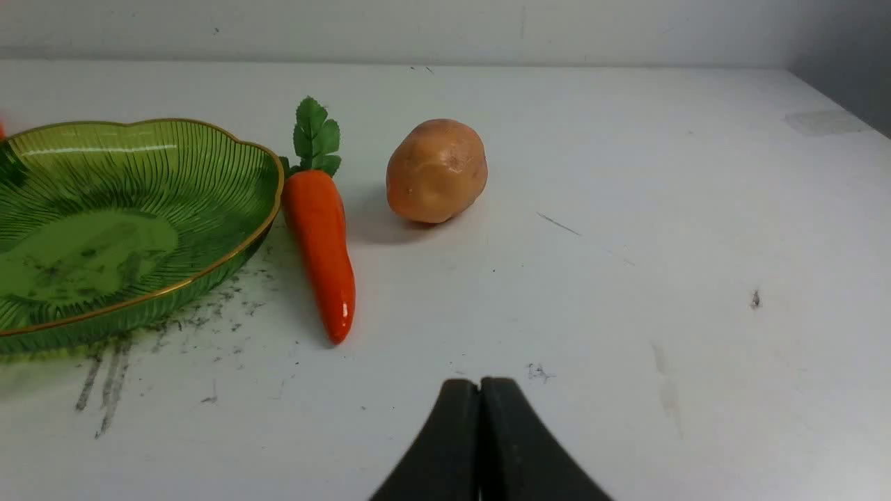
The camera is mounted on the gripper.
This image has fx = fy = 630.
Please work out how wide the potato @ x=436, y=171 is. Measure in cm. 8.2 centimetres.
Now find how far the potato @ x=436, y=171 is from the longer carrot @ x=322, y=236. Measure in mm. 86 millimetres.
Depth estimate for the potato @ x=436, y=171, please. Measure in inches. 16.1 inches.
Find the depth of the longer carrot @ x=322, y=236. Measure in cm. 38.2 centimetres.
